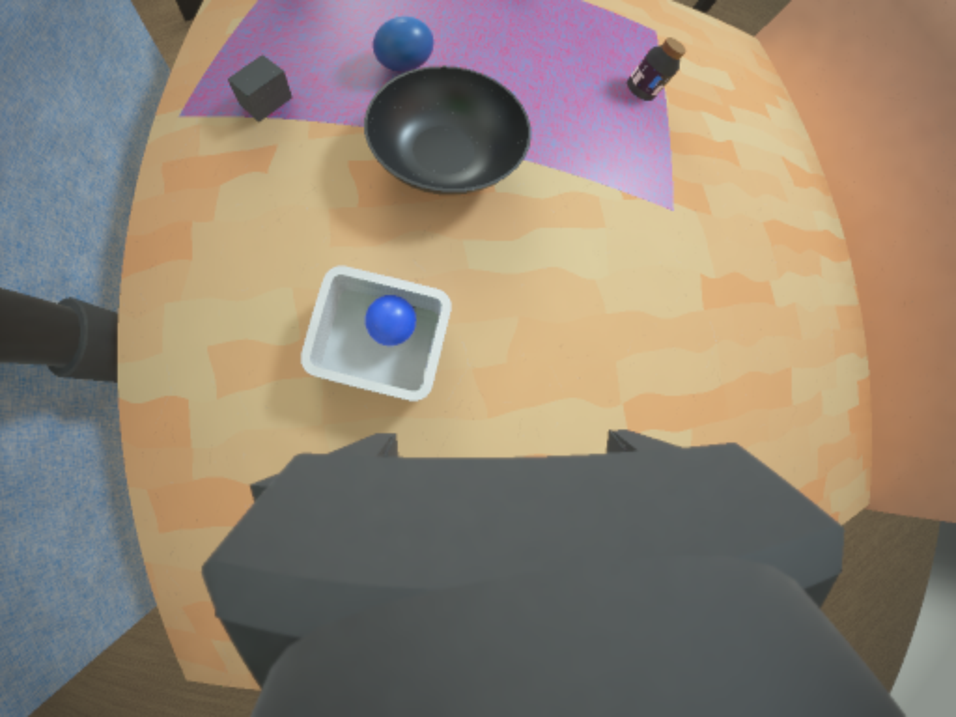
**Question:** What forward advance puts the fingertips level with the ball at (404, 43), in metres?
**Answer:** approximately 0.279 metres

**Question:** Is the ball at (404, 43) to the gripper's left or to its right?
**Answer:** left

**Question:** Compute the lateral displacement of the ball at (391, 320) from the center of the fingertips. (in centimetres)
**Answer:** left 7.6 centimetres

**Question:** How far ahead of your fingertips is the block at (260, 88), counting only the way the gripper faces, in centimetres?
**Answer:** approximately 24.9 centimetres

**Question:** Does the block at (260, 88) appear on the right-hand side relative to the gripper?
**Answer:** no

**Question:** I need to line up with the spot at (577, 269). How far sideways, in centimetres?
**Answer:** right 9.8 centimetres

